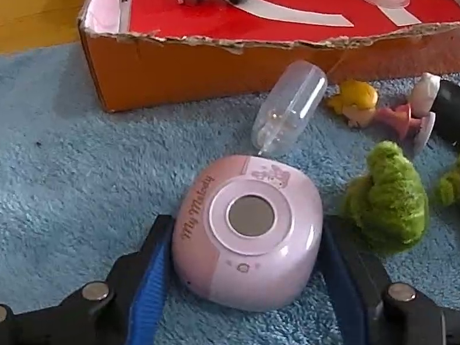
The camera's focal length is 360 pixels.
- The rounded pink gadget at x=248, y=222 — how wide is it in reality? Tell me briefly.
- The span of the rounded pink gadget at x=248, y=222 from edge to edge is 44 mm.
